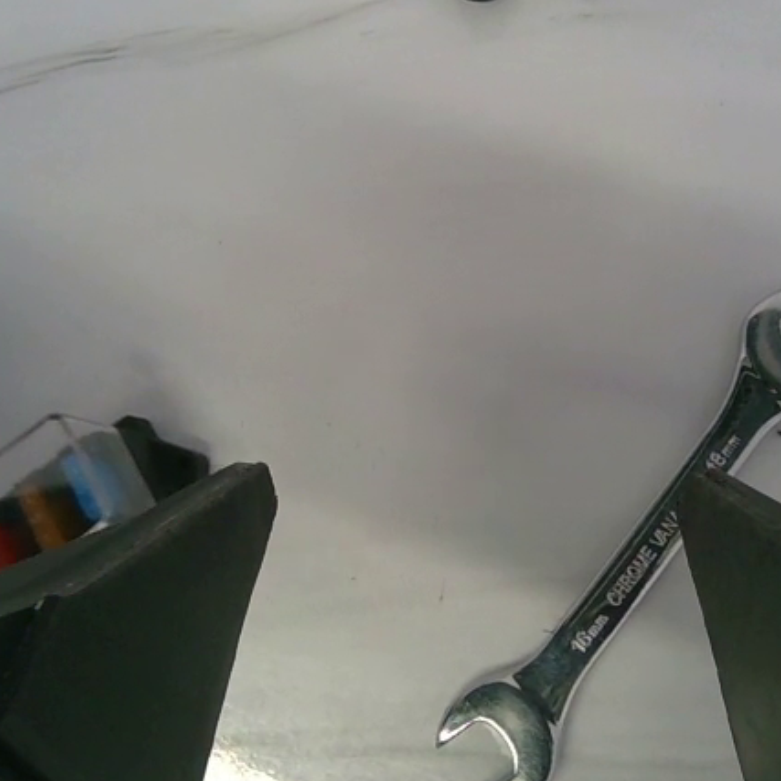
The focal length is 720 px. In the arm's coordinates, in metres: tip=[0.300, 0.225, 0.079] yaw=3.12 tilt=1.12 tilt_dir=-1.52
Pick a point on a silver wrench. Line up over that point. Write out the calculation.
Silver wrench: pixel (524, 703)
Where the gripper would land: (502, 509)
Gap right in the image ≈ 0.005 m
Gap up in the image ≈ -0.055 m
Image right, in the arm's axes = (cos(yaw), sin(yaw)) = (cos(3.12), sin(3.12)) = (-1.000, 0.022)
Image up, in the arm's axes = (-sin(yaw), cos(yaw)) = (-0.022, -1.000)
Move = gap right × image right + gap up × image up = 0.005 × (-1.000, 0.022) + (-0.055) × (-0.022, -1.000) = (-0.004, 0.055) m
New position = tip + move = (0.300, 0.225) + (-0.004, 0.055) = (0.296, 0.280) m
Distance to move = √((-0.004)² + 0.055²) = 0.055 m
Already lined up (within 0.02 m)? 0.055 ≥ 0.02, so no
